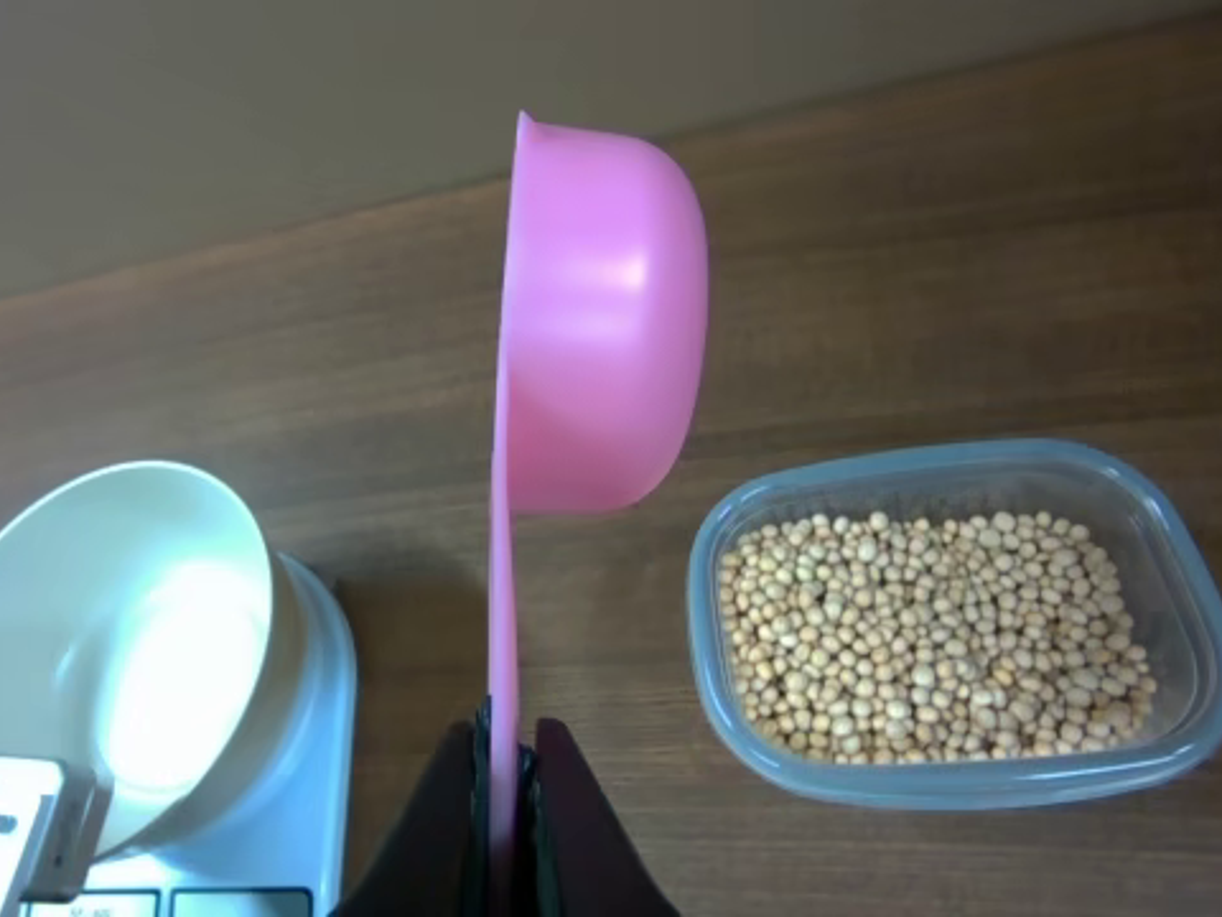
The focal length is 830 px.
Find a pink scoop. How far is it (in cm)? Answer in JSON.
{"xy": [604, 309], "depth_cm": 11.4}
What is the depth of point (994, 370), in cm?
38.7
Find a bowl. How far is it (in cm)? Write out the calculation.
Position in the image: (1022, 475)
Edge pixels: (949, 447), (980, 808)
Span in pixels = √((980 − 949)² + (808 − 447)²) = 362 px
Physical span ≈ 12.2 cm
Depth = focal length × physical span / span in pixels = 830 × 12.2 / 362 = 28.0 cm
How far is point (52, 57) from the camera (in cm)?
47.5
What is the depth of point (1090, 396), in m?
0.37
